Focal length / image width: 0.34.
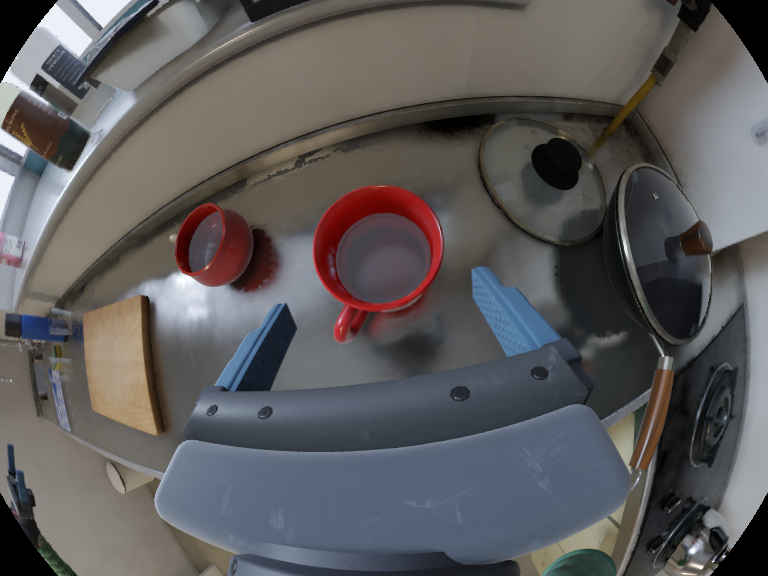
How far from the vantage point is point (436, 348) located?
0.909 feet

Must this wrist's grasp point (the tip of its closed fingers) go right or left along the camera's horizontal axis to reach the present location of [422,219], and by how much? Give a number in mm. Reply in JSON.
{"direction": "right", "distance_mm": 36}

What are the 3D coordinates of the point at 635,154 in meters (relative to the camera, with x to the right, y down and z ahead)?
(0.468, -0.249, 0.279)

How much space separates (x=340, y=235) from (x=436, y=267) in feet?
0.34

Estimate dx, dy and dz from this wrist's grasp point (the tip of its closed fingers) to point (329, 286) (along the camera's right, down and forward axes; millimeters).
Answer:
(-39, -9, 49)

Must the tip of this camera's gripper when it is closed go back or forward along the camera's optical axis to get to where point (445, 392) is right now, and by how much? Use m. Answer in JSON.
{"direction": "back", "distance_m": 0.095}

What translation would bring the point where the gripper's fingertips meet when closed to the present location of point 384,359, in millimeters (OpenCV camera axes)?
(3, 71, 129)

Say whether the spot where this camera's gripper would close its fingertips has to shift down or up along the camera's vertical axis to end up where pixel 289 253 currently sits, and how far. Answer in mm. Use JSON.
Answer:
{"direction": "up", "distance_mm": 51}

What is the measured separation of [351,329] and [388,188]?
0.13 m

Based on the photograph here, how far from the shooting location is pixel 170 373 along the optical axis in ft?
1.02

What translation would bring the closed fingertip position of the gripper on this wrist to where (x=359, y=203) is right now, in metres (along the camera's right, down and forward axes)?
(-0.019, -0.082, 0.072)

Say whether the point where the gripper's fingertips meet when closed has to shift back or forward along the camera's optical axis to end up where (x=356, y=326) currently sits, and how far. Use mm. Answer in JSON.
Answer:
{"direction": "forward", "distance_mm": 100}

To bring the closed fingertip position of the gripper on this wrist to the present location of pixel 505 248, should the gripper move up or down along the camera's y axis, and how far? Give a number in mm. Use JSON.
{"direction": "up", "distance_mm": 54}

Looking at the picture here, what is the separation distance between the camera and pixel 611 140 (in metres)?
0.29

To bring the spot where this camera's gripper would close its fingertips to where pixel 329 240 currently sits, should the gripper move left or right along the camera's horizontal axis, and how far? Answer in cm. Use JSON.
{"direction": "left", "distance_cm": 4.5}

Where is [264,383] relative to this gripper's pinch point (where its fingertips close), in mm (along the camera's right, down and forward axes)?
(-54, 38, -43)

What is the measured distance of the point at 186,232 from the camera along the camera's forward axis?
0.27 metres

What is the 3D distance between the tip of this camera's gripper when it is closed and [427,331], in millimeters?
144

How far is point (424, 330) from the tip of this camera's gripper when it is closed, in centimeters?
14.3

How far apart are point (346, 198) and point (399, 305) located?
0.10 metres
